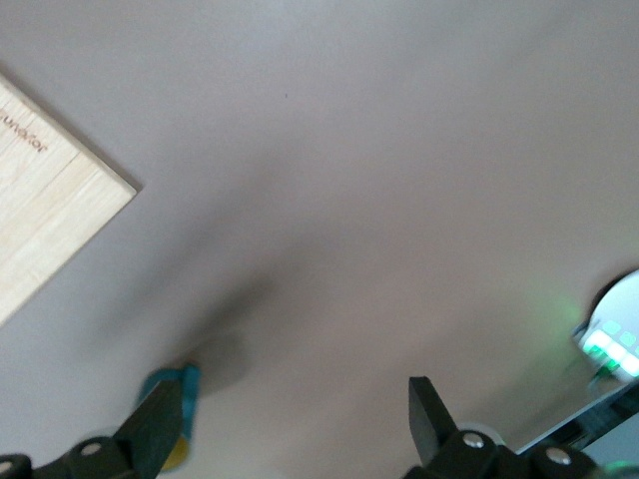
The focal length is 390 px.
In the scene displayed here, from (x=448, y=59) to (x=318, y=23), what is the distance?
14.3cm

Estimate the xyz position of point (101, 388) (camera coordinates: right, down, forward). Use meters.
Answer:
(-0.296, 0.198, 0.513)

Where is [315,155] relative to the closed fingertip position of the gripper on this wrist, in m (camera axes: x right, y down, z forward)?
(0.003, -0.155, 0.265)

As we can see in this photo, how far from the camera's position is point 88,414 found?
20.84 inches

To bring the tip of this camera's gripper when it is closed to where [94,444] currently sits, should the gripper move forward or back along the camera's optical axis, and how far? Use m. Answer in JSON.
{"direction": "back", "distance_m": 0.060}

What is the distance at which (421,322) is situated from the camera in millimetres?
559

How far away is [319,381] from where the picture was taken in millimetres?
574

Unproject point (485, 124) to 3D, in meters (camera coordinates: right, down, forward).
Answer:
(0.189, -0.135, 0.443)

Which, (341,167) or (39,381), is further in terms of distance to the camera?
(39,381)

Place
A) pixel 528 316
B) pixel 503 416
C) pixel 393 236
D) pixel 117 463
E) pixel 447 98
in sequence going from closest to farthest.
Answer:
pixel 117 463, pixel 447 98, pixel 393 236, pixel 528 316, pixel 503 416

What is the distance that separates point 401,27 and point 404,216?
0.681ft

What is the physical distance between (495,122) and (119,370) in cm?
56.4

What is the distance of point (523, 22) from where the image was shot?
401mm

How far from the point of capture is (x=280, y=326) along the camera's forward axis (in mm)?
522

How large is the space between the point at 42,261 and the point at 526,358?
69.0 centimetres

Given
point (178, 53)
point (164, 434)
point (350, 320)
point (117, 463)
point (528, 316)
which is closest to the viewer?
point (117, 463)

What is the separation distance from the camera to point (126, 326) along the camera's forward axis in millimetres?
481

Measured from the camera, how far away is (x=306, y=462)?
647 millimetres

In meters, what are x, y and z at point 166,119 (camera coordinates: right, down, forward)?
(-0.158, -0.124, 0.389)

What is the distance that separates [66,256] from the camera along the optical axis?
1.361 ft

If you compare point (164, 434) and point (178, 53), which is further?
point (178, 53)

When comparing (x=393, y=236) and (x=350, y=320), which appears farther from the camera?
(x=350, y=320)

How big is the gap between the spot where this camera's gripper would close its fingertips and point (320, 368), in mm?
421

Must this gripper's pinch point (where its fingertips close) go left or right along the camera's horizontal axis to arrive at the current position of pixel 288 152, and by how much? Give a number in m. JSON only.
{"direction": "left", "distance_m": 0.026}

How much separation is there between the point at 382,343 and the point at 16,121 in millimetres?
500

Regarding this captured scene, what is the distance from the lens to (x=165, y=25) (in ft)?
1.164

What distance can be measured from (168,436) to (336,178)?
346 millimetres
